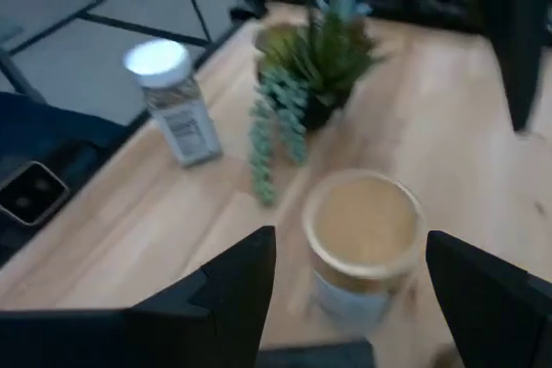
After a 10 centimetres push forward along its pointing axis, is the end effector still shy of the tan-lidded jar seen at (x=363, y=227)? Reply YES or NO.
NO
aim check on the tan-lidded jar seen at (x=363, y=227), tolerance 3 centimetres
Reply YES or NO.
YES
